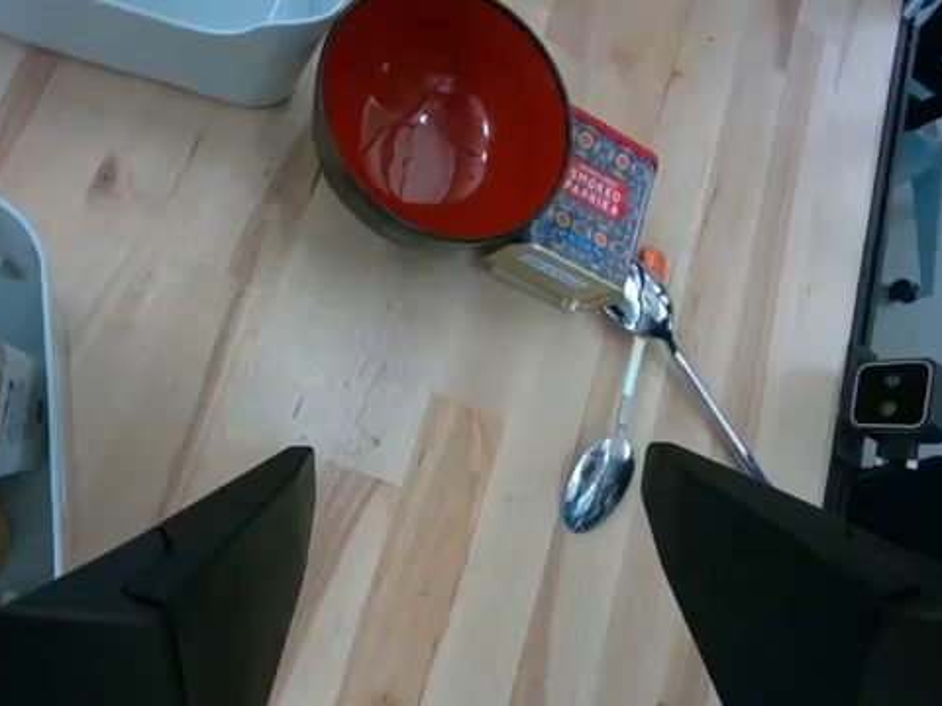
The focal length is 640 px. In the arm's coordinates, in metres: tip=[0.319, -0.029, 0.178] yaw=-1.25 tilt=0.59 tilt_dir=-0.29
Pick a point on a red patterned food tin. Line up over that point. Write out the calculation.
Red patterned food tin: pixel (587, 197)
Where the gripper would land: (295, 449)
Offset right in the image ≈ 0.130 m
Offset up in the image ≈ 0.121 m
Image right, in the arm's axes = (cos(yaw), sin(yaw)) = (cos(-1.25), sin(-1.25)) = (0.315, -0.949)
Image up, in the arm's axes = (-sin(yaw), cos(yaw)) = (0.949, 0.315)
Move = offset right · image right + offset up · image up = 0.130 · (0.315, -0.949) + 0.121 · (0.949, 0.315) = (0.156, -0.085) m
Goal = tip + move = (0.319, -0.029) + (0.156, -0.085) = (0.475, -0.114) m
Distance to move = √(0.156² + (-0.085)²) = 0.178 m
Lined up before the move (within 0.02 m)? 0.178 ≥ 0.02, so no
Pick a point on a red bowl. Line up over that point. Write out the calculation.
Red bowl: pixel (438, 118)
Where the gripper would land: (295, 449)
Offset right in the image ≈ 0.056 m
Offset up in the image ≈ 0.151 m
Image right, in the arm's axes = (cos(yaw), sin(yaw)) = (cos(-1.25), sin(-1.25)) = (0.315, -0.949)
Image up, in the arm's axes = (-sin(yaw), cos(yaw)) = (0.949, 0.315)
Move = offset right · image right + offset up · image up = 0.056 · (0.315, -0.949) + 0.151 · (0.949, 0.315) = (0.161, -0.006) m
Goal = tip + move = (0.319, -0.029) + (0.161, -0.006) = (0.480, -0.035) m
Distance to move = √(0.161² + (-0.006)²) = 0.161 m
Lined up before the move (within 0.02 m)? 0.161 ≥ 0.02, so no
